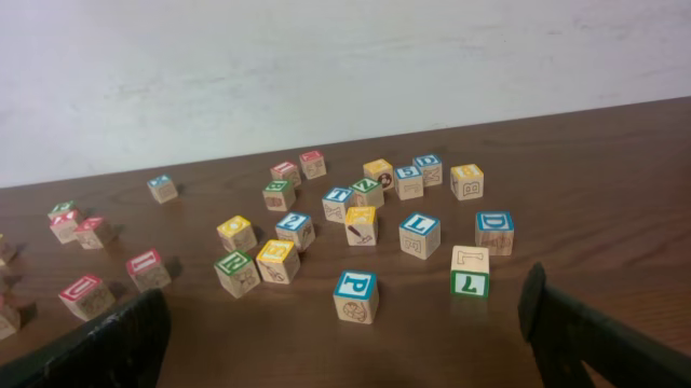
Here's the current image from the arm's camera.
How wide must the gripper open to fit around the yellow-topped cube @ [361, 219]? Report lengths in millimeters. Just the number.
32

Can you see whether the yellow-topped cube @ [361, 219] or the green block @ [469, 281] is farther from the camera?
yellow-topped cube

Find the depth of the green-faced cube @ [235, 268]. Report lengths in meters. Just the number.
0.329

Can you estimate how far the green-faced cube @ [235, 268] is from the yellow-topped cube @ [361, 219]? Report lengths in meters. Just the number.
0.132

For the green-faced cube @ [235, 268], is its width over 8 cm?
no

